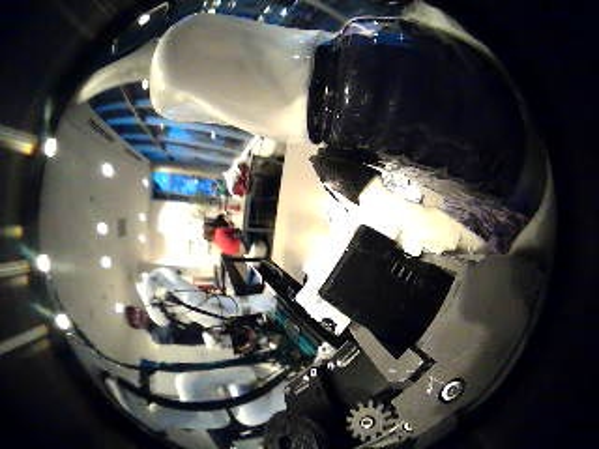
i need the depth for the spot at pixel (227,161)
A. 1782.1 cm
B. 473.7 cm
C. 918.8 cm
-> B
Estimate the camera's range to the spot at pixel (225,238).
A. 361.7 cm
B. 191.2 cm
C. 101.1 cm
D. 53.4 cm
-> B
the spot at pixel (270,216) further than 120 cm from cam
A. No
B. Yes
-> B
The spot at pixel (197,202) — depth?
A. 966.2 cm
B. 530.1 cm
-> B
